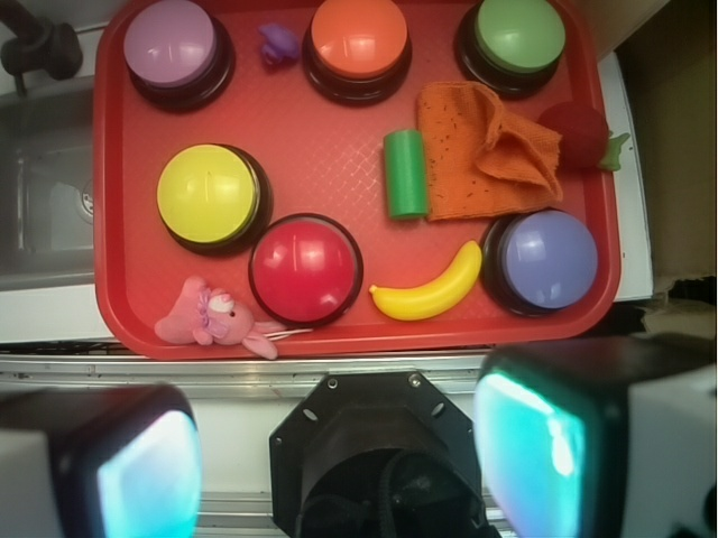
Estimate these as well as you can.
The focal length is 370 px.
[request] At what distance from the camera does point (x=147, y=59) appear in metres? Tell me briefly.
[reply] The estimated depth of point (x=147, y=59) from the camera is 0.262 m.
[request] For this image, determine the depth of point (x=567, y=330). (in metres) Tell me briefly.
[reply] Point (x=567, y=330) has a depth from the camera of 0.278 m.
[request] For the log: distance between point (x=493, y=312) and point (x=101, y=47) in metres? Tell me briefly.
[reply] Measured in 3D, the distance from point (x=493, y=312) to point (x=101, y=47) is 0.386 m.
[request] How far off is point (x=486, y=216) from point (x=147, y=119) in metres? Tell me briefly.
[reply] The direct distance between point (x=147, y=119) and point (x=486, y=216) works out to 0.283 m.
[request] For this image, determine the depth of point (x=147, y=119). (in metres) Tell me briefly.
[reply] Point (x=147, y=119) appears at a camera distance of 0.292 m.
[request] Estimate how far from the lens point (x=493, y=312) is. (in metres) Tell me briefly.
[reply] The range from the camera to point (x=493, y=312) is 0.287 m.
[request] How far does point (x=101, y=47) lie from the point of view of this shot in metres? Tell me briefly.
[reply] The z-distance from the camera to point (x=101, y=47) is 0.285 m.
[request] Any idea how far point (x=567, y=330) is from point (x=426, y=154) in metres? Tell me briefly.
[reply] A straight line from point (x=567, y=330) to point (x=426, y=154) would be 0.173 m long.
